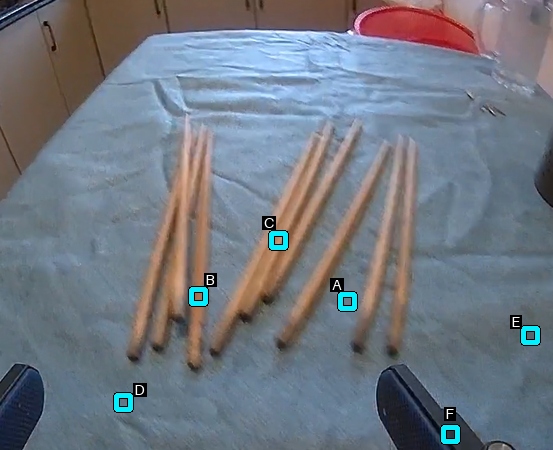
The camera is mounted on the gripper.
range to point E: 8.6 inches
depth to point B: 9.1 inches
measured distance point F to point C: 7.8 inches
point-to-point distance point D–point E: 10.1 inches
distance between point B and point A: 3.6 inches
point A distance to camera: 9.3 inches
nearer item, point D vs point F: point F
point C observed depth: 10.5 inches
